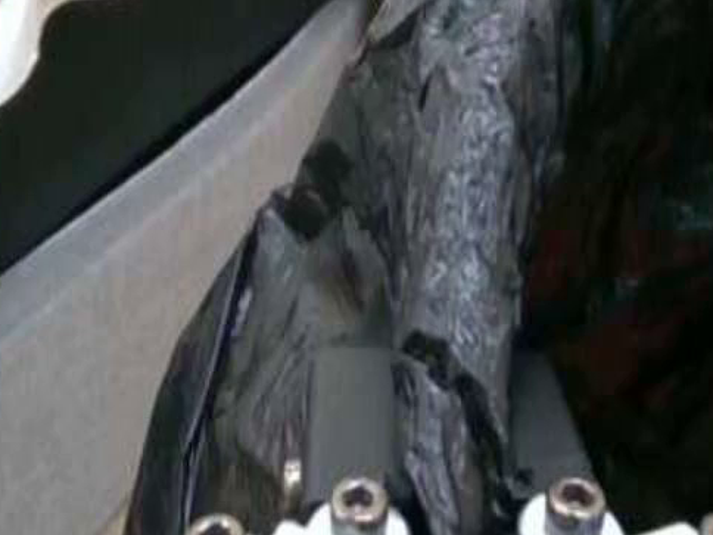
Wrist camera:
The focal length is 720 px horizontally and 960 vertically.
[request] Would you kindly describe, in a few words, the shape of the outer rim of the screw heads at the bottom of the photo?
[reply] Round, like a ring
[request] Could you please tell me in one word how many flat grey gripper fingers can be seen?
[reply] Two
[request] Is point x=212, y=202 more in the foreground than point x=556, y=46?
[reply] no
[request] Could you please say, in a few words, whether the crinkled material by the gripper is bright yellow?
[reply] No, it is not yellow.
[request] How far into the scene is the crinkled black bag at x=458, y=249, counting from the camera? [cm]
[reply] 10.8 centimeters
